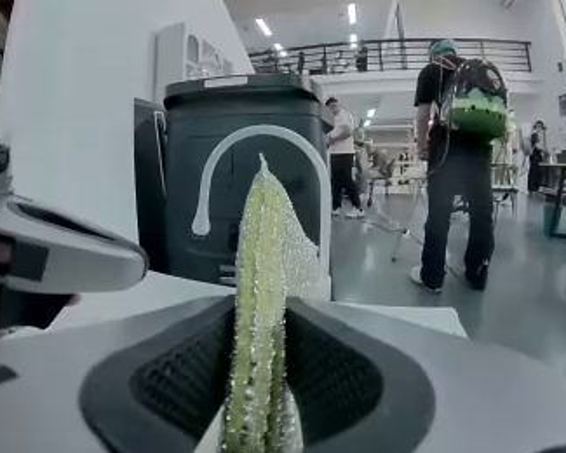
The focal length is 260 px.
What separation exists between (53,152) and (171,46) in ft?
6.009

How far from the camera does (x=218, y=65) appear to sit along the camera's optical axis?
7.155 feet

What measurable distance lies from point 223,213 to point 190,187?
0.138 meters

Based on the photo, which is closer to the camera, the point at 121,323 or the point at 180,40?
the point at 121,323

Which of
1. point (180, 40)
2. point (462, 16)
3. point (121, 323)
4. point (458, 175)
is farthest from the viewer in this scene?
point (462, 16)

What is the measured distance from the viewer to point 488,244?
1.423m

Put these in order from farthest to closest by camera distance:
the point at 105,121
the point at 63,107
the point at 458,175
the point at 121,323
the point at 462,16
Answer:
the point at 462,16, the point at 458,175, the point at 105,121, the point at 63,107, the point at 121,323

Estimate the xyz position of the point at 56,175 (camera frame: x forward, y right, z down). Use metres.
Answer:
(0.417, -0.457, -0.083)

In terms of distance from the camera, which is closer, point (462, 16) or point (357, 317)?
point (357, 317)

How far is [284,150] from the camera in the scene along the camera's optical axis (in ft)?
2.419

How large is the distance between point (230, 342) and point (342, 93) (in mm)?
6328

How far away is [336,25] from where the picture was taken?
4.715 meters

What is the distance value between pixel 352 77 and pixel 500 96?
519.2cm

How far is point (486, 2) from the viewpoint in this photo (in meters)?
3.639

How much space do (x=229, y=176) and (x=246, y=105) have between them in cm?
22.4

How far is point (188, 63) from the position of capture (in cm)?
169.3

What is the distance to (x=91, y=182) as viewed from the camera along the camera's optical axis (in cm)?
50.3

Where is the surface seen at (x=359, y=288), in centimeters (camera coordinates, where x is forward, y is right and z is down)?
(173.3, 50.3, 41.7)

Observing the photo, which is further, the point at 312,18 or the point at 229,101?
the point at 312,18

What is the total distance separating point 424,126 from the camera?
1410mm

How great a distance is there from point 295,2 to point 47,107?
6.118 metres

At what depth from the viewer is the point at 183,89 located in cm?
66.5

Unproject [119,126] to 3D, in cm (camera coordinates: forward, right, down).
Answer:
(55.0, -41.3, -23.7)
